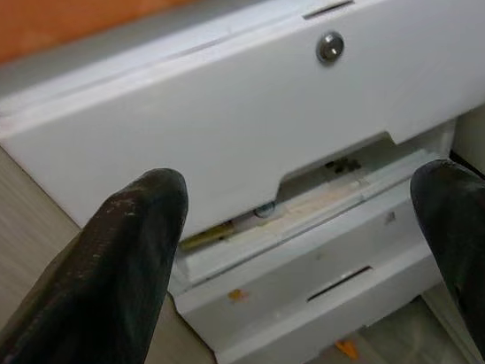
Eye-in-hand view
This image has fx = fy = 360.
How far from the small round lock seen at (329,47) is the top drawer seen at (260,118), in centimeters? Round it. 7cm
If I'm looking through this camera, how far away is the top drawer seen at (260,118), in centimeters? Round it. 25cm
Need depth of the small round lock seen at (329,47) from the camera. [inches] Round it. 9in
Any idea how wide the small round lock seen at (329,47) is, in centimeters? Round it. 2cm
